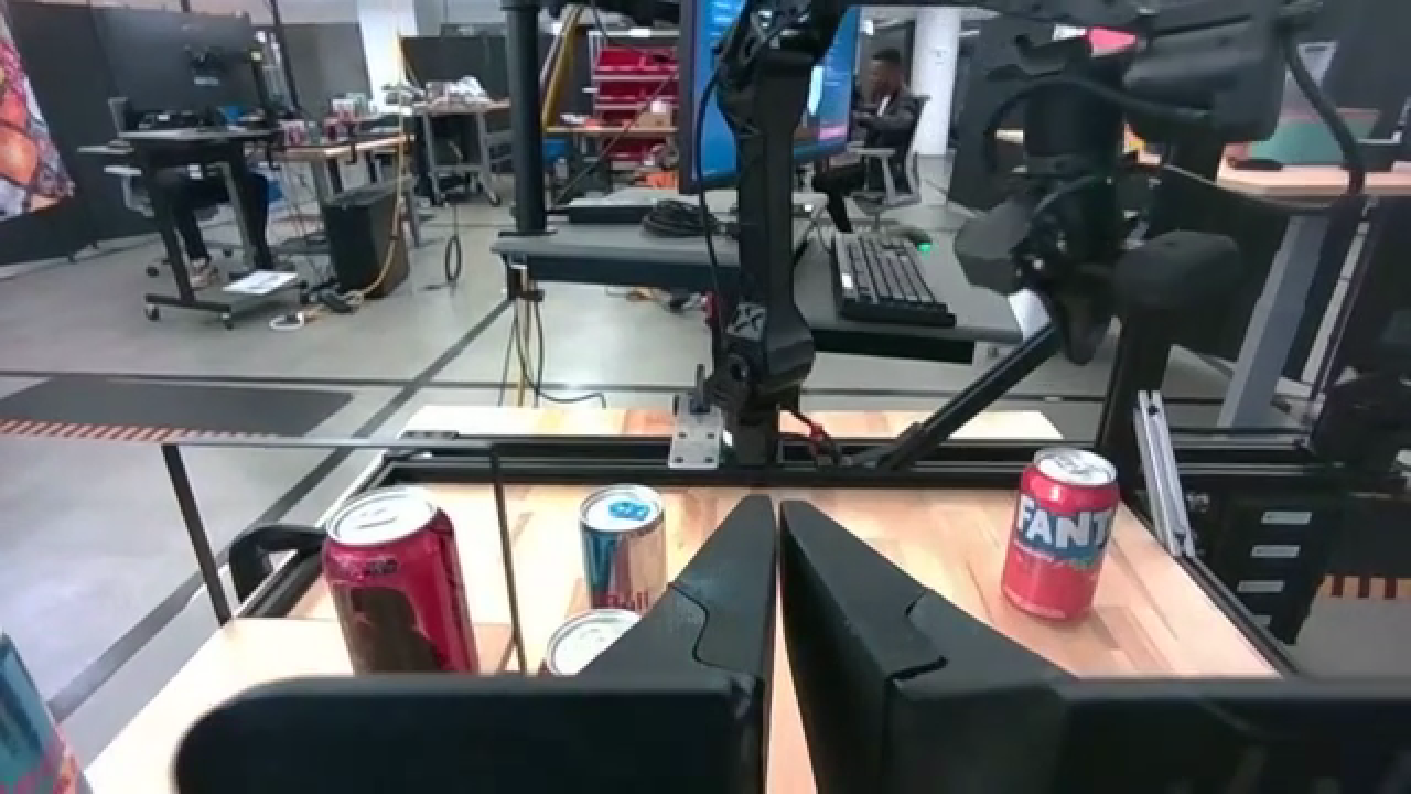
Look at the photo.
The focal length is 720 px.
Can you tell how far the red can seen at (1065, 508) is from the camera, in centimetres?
49.2 cm
